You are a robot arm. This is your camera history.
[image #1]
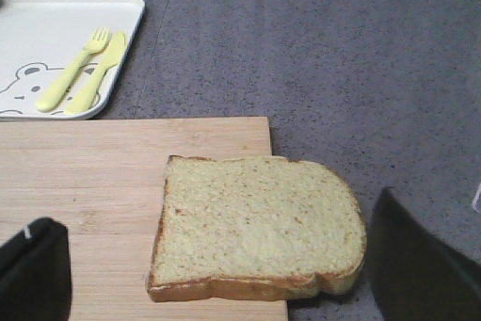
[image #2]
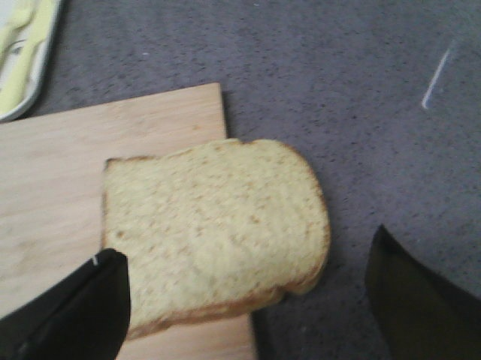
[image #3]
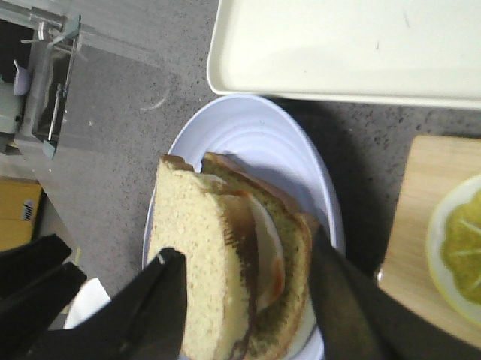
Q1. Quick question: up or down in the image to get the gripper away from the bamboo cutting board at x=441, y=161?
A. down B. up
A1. A.

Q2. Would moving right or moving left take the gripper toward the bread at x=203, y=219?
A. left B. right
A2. A.

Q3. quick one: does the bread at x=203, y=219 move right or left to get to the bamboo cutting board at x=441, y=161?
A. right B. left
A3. A.

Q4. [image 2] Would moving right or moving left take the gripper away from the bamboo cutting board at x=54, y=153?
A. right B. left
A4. A.

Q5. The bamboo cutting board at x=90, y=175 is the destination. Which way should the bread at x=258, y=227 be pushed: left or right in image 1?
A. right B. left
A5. B.

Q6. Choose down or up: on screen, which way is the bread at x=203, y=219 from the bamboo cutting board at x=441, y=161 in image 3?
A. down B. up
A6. A.

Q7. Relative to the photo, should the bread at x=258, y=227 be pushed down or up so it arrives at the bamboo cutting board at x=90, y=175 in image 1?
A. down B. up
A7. B.

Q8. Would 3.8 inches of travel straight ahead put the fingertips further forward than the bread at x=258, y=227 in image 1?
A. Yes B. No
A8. B.

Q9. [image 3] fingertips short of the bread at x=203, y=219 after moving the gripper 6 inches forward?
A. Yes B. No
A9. B.

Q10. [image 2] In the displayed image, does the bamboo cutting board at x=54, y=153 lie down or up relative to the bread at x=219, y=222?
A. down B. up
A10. B.

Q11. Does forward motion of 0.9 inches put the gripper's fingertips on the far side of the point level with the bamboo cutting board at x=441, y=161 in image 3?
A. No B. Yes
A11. A.

